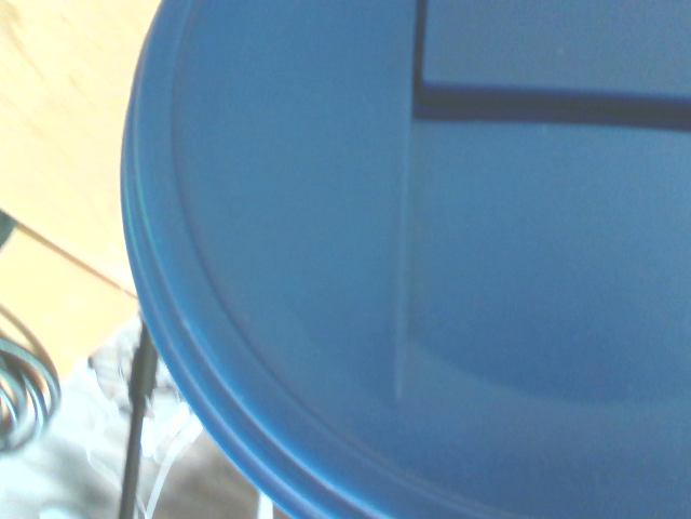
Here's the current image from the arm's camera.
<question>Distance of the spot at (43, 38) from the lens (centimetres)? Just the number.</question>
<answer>31</answer>
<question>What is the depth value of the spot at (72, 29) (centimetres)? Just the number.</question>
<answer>31</answer>
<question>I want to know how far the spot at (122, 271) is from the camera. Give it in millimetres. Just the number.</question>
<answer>411</answer>
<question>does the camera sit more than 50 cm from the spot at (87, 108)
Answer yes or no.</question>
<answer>No.</answer>
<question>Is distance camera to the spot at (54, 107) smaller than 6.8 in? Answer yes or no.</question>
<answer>No.</answer>
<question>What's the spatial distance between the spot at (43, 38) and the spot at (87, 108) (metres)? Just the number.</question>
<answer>0.04</answer>
